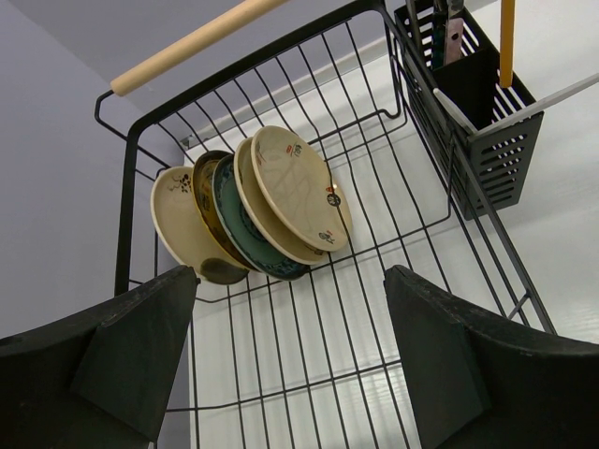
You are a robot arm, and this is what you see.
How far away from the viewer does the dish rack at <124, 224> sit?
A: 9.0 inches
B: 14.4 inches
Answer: B
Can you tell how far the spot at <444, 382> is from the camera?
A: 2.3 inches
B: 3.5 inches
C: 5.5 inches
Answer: B
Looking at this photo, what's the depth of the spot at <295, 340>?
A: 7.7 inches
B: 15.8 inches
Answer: B
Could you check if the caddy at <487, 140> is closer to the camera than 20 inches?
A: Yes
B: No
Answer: A
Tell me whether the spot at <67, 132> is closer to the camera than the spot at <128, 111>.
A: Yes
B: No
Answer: A
